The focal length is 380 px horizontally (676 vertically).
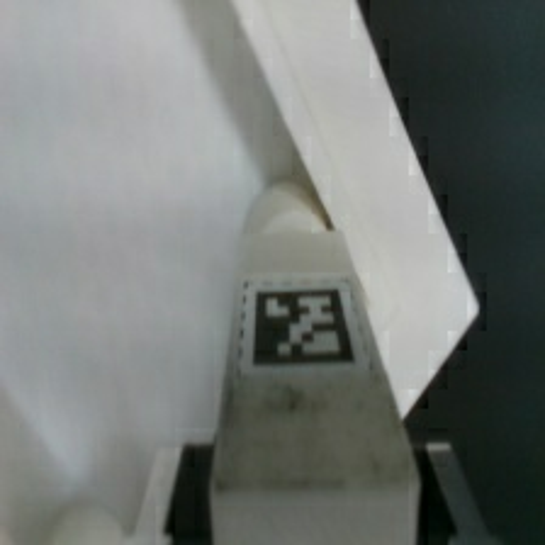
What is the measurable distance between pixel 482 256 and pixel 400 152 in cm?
6.4

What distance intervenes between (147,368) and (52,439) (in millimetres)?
44

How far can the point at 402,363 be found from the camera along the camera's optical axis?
0.447 ft

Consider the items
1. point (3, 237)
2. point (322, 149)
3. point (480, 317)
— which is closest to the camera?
point (322, 149)

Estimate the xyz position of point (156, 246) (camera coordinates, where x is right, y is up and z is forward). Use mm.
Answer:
(-47, 5, 151)

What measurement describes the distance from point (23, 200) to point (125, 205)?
37 millimetres

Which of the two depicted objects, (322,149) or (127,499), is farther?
(127,499)

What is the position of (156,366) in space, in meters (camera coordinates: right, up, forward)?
(-0.050, -0.023, 0.159)

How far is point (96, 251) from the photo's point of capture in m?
0.149

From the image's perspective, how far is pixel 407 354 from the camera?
0.446 ft

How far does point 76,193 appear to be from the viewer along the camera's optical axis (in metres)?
0.145

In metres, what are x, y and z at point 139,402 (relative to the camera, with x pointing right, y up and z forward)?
(-0.057, -0.032, 0.162)

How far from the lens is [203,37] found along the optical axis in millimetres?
138

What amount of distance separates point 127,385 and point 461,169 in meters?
0.145

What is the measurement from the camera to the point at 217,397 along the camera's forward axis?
0.163 metres

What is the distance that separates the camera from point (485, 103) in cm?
15.0

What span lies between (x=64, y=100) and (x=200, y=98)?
0.048m

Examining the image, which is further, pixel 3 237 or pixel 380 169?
pixel 3 237

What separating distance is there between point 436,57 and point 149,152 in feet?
0.361

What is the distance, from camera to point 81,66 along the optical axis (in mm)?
137

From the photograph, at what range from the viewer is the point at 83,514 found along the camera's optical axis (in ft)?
0.537

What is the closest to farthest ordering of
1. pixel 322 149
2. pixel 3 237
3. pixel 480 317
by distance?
pixel 322 149
pixel 3 237
pixel 480 317

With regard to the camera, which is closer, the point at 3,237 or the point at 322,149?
the point at 322,149
